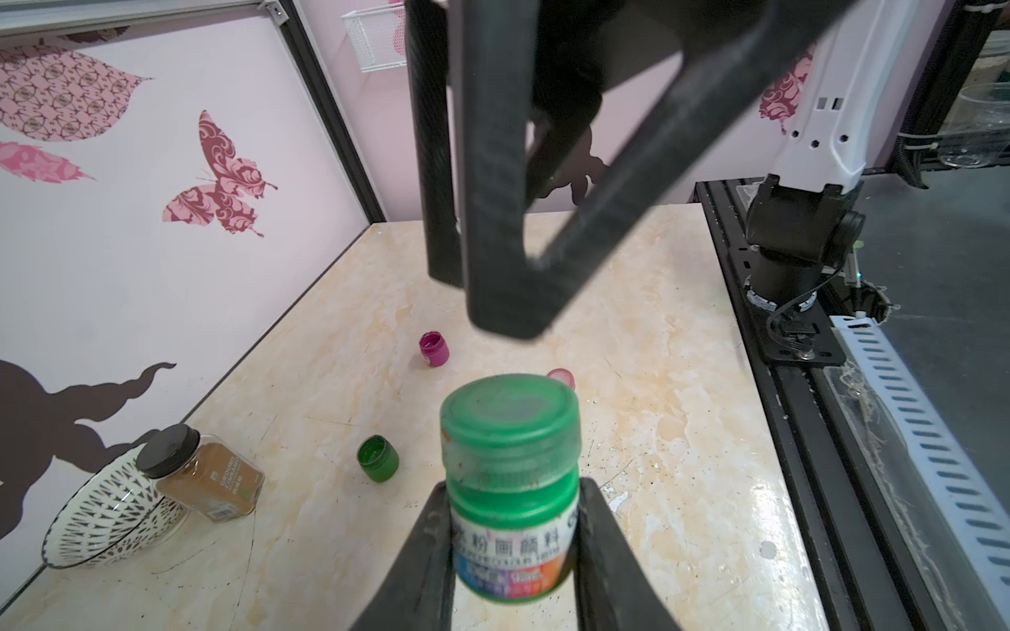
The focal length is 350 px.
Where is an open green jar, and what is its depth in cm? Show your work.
Pixel: (377, 458)
Opposite edges: (364, 441), (392, 476)
Span in the image = sqrt((392 - 364)^2 + (476 - 441)^2) = 45 px
Real span: about 4.4 cm
Distance = focal length * real span / span in the image = 350 * 4.4 / 45 = 34.2 cm
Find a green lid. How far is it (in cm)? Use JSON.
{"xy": [511, 414], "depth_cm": 7.9}
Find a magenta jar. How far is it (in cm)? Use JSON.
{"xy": [433, 347], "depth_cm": 45.1}
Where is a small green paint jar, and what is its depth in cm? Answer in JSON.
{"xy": [511, 538], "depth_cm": 7.4}
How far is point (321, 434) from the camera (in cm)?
42.3
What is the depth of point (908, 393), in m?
0.327
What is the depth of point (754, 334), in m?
0.408
